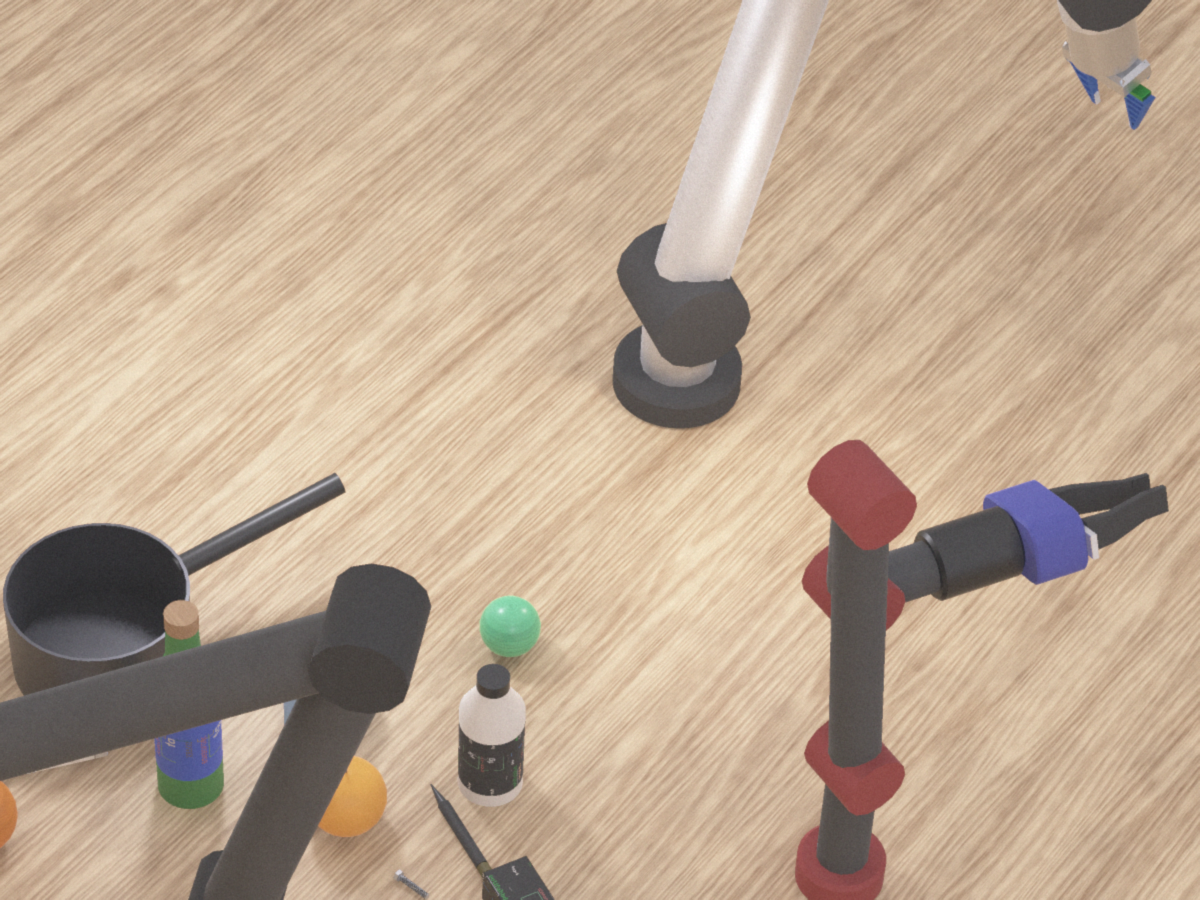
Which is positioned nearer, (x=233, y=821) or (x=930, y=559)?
(x=930, y=559)

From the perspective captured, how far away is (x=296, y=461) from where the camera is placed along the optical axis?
3.764m

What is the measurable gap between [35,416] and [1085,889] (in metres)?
1.136

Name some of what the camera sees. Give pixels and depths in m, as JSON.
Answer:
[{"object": "bottle", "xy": [491, 739], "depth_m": 3.405}, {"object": "bolt", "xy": [410, 884], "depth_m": 3.400}]

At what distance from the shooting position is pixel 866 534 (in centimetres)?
302.9

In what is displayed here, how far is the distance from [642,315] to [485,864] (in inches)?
24.24

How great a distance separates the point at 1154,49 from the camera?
13.961ft

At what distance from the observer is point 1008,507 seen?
10.710 feet

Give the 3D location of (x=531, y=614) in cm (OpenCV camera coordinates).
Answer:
(-6.4, 15.3, 357.0)

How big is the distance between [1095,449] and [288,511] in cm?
82.3

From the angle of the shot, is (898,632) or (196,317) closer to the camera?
(898,632)

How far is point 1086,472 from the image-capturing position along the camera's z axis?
3.796m

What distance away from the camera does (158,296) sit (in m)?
3.918

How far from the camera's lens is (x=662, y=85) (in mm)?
4179

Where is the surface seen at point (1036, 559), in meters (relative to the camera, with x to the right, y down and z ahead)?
(0.367, 0.092, 3.230)

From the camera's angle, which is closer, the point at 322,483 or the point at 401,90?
the point at 322,483

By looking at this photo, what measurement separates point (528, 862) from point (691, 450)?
1.873ft

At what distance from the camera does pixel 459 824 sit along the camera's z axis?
11.295 feet
